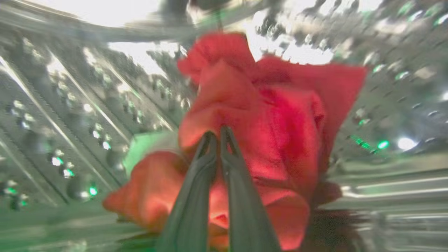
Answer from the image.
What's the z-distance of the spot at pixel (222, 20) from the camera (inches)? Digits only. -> 9.5
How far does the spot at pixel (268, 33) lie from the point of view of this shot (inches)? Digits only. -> 8.8
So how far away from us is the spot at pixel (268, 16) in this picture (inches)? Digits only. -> 8.6
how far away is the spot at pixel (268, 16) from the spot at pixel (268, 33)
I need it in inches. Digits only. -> 0.8
